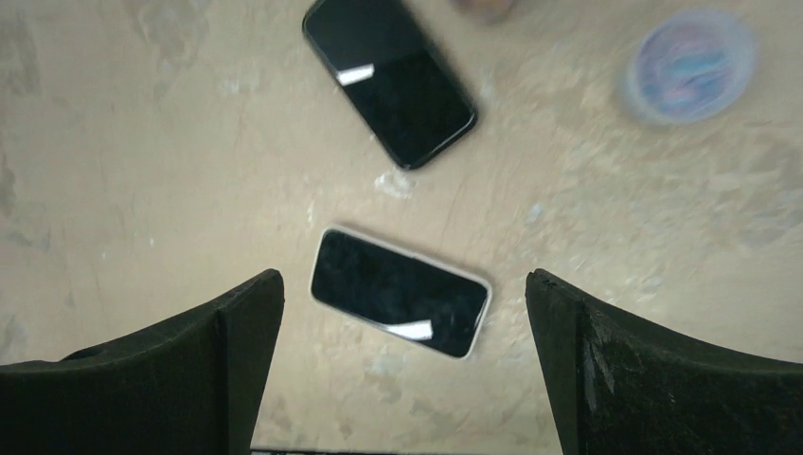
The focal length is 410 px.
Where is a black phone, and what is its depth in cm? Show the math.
Location: (377, 52)
Opposite edges: (349, 98), (430, 40)
Span in pixels = sqrt((430 - 349)^2 + (98 - 40)^2) = 100 px
Actual span: about 7.5 cm
Depth = focal length * actual span / span in pixels = 410 * 7.5 / 100 = 30.8 cm
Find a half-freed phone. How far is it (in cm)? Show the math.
Location: (417, 298)
Opposite edges: (316, 261), (481, 322)
Span in pixels = sqrt((481 - 316)^2 + (322 - 261)^2) = 176 px
Actual span: about 14.6 cm
Depth = focal length * actual span / span in pixels = 410 * 14.6 / 176 = 34.0 cm
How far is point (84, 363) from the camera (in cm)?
6.5
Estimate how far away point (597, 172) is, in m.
0.292
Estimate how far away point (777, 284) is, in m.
0.274
